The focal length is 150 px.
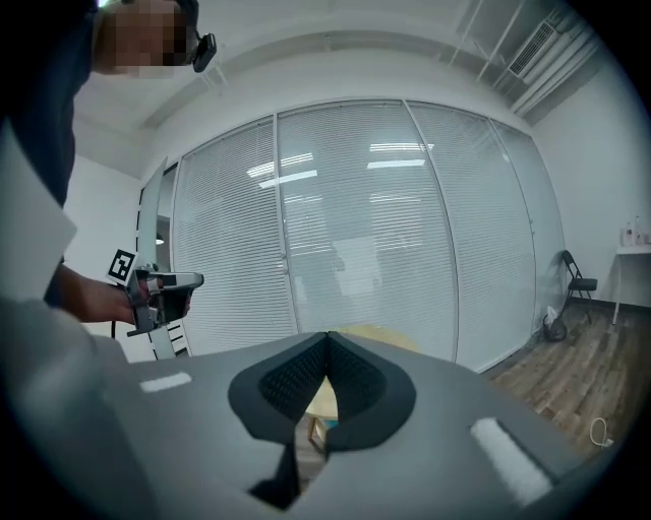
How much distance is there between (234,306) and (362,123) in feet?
5.847

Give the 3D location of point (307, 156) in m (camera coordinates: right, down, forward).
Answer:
(-0.141, -0.758, 1.027)

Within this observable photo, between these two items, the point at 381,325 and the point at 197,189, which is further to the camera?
the point at 197,189

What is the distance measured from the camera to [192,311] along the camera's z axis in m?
1.097

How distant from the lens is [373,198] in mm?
971

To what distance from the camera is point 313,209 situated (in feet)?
3.312

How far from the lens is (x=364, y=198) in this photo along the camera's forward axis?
0.978 m

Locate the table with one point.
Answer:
[376,336]

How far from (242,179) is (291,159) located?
1.417ft

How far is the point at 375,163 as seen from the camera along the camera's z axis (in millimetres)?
975

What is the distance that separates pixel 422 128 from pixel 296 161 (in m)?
1.114

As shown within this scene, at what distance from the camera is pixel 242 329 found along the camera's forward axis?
103.8 cm

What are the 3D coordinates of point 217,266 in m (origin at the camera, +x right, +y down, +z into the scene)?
(-0.878, 0.075, 1.076)

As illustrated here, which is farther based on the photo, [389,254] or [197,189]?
[197,189]

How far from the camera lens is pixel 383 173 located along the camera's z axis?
3.175 feet

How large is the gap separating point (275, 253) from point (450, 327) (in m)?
1.383

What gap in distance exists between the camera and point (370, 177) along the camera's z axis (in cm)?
97.7

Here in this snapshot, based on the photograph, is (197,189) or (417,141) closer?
(417,141)
